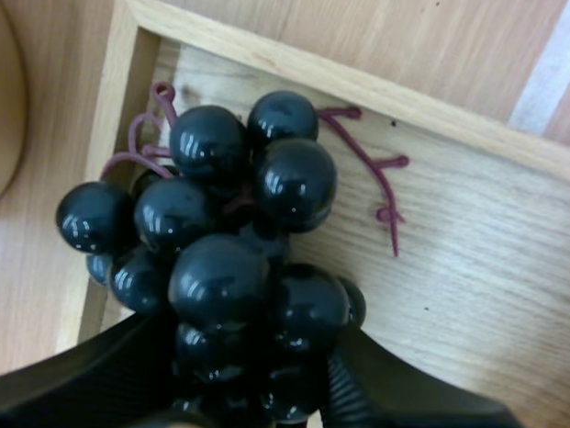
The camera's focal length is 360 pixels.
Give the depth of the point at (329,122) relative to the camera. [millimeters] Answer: 109
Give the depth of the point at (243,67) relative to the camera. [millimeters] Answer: 110
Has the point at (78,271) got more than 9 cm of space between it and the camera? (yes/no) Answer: Yes
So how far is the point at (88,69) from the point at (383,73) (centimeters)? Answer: 10.3
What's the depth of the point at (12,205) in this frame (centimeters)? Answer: 14.8
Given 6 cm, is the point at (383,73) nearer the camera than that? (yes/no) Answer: No
